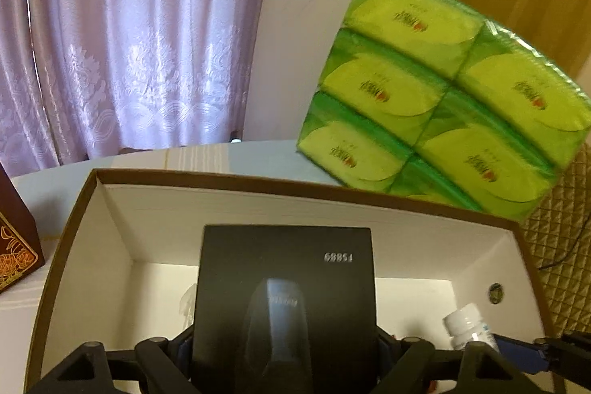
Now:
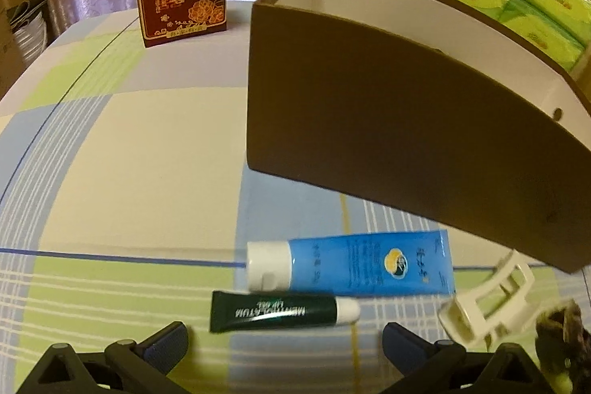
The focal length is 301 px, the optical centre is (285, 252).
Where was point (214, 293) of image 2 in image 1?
out of view
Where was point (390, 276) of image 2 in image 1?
out of view
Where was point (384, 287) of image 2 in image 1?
out of view
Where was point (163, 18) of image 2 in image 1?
out of view
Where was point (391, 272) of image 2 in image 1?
out of view
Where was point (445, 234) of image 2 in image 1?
out of view
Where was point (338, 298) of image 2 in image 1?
out of view
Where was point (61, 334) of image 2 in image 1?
out of view
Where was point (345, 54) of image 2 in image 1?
out of view
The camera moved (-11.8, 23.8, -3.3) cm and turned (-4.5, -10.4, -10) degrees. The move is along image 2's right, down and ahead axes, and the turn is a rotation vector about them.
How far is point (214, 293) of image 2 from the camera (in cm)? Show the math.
In image 1: out of view, so can't triangulate
Estimated depth ~ 16.6 cm
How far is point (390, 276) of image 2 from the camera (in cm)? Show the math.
In image 1: out of view, so can't triangulate
Estimated depth ~ 17.3 cm
